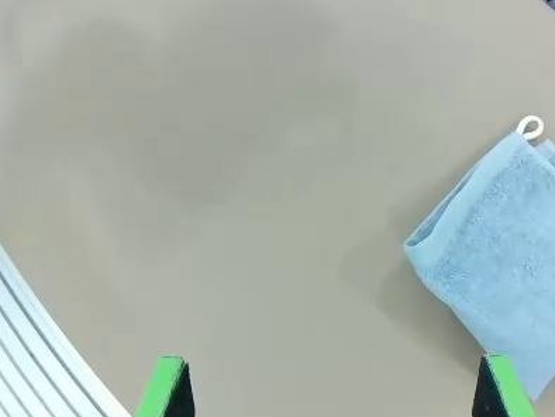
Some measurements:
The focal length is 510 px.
Report the depth value at pixel <327, 366>. No need to be exact. 419 millimetres
Report the depth value at pixel <450, 248>. No need to be exact. 391 millimetres
Report the depth value at pixel <333, 126>. No need to be exact. 471 millimetres
Report the depth value at pixel <495, 151>. No need to be exact. 429 millimetres
Report the depth value at pixel <159, 262>. No need to be exact. 458 millimetres
Report the depth value at pixel <242, 333>. No need to be exact. 434 millimetres
